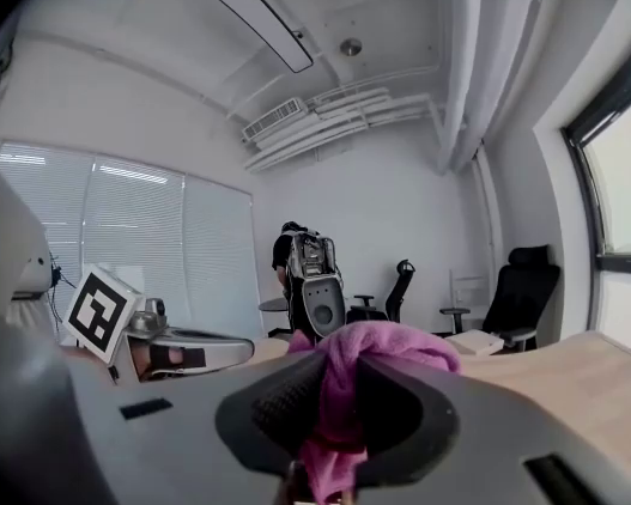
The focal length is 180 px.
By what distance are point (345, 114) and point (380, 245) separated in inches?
62.78

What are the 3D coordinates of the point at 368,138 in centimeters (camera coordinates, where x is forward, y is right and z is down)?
(214.2, 66.4, -154.8)

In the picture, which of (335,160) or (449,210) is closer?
(449,210)

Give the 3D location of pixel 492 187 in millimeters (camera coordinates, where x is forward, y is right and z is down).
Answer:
(1073, 1488, -595)

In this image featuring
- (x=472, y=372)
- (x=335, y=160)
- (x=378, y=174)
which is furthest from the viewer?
(x=335, y=160)

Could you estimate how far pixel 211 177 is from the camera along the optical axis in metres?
2.227

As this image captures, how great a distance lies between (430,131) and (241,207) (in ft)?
9.030

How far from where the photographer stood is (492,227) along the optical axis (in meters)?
1.108

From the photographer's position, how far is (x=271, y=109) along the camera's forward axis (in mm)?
2226

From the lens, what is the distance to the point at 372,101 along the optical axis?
1.609 meters

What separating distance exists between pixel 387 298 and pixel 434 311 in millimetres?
566

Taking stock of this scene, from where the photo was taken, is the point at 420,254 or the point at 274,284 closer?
the point at 420,254

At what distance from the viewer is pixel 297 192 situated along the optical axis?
2.663 metres

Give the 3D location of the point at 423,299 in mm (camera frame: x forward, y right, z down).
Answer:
(1756, 1196, 527)

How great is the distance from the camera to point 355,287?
2.171 metres

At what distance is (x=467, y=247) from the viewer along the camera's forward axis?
1520 millimetres

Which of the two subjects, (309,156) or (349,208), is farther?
(309,156)

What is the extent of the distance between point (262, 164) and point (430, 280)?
2748 millimetres

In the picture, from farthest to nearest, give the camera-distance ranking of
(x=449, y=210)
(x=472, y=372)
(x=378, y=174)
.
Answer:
(x=378, y=174)
(x=449, y=210)
(x=472, y=372)

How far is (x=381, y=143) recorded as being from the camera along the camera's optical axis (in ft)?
6.725

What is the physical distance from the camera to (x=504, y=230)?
1053 mm

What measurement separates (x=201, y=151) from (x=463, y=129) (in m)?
3.018

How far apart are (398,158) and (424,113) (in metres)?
0.624
